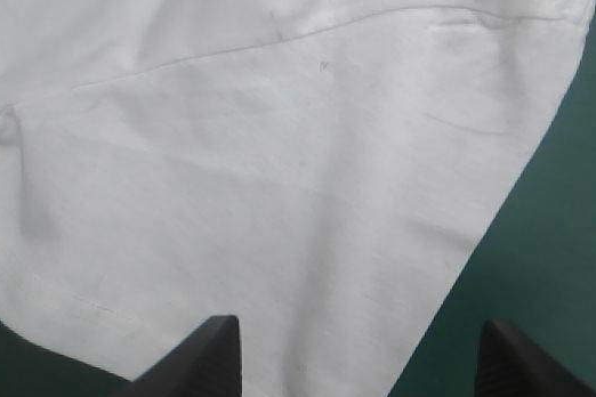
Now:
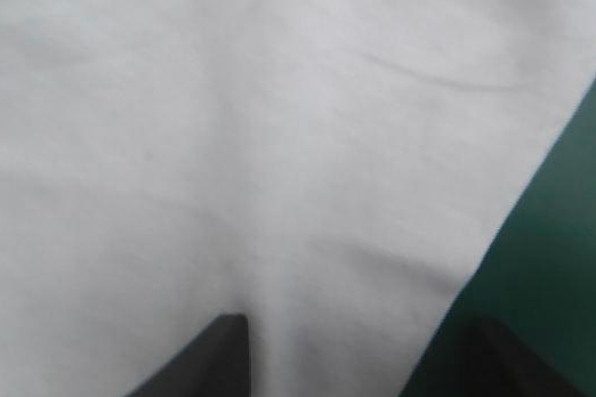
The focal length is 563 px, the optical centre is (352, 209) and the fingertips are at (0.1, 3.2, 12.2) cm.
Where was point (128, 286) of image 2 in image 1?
[278, 242]
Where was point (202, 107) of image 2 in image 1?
[335, 138]
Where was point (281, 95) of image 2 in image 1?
[380, 134]
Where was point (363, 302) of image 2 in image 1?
[417, 255]
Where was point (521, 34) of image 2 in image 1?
[509, 106]
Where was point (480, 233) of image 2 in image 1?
[485, 214]
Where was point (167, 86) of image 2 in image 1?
[316, 126]
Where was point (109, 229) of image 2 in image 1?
[272, 207]
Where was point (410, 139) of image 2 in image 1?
[448, 160]
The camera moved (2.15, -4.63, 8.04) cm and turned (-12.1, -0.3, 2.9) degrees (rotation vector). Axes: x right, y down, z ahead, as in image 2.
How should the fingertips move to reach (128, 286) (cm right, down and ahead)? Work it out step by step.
In image 1: (278, 242)
Lens distortion: small
Corrected for the turn = (278, 242) rotated by (12.1, 0.3, -2.9) degrees = (279, 126)
Parallax in y = 126 − 286 = -160 px
Pixels from centre = 126 − 209 = -83 px
Depth = (focal length × move down − pixels from centre × move ahead) / parallax = (563 × (-4.63) − (-83) × 8.04) / (-160) = (-2606.69 − (-667.32)) / (-160) = -1939.37 / (-160) = 12.1 cm
Right of the camera = (x − centre x) × depth / focal length = (128 − 352) × 12.1 / 563 = -4.8 cm
Down from the camera = (y − centre y) × depth / focal length = (286 − 209) × 12.1 / 563 = 1.7 cm
Offset = (right, down, depth) − fingertips = (-4.8, 1.7, 12.1) − (0.1, 3.2, 12.2) = (-4.9, -1.5, -0.1) cm
Would the fingertips close on that exact spot? maybe
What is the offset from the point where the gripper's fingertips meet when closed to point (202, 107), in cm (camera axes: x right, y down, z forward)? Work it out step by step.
In image 1: (335, 138)
Lens distortion: small
Corrected for the turn = (335, 138) rotated by (12.1, 0.3, -2.9) degrees = (330, 13)
Parallax in x = 330 − 202 = 128 px
Pixels from centre = 330 − 352 = -22 px
Depth = (focal length × move right − pixels from centre × move ahead) / parallax = (563 × 2.15 − (-22) × 8.04) / 128 = (1210.45 − (-176.88)) / 128 = 1387.33 / 128 = 10.8 cm
Right of the camera = (x − centre x) × depth / focal length = (202 − 352) × 10.8 / 563 = -2.9 cm
Down from the camera = (y − centre y) × depth / focal length = (107 − 209) × 10.8 / 563 = -2.0 cm
Offset = (right, down, depth) − fingertips = (-2.9, -2.0, 10.8) − (0.1, 3.2, 12.2) = (-3.0, -5.2, -1.4) cm
Would the fingertips close on that exact spot? no
